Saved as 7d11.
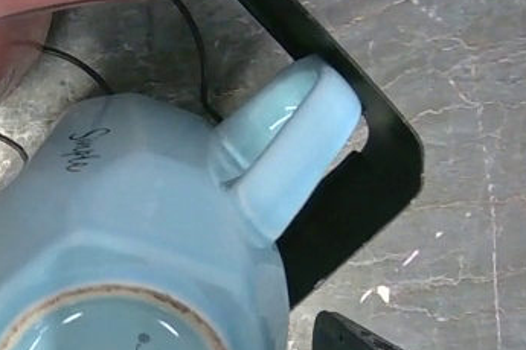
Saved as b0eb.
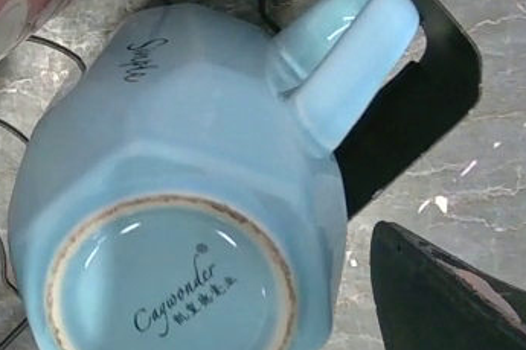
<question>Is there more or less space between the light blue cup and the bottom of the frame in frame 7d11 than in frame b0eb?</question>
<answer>less</answer>
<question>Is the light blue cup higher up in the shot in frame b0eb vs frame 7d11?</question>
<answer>yes</answer>
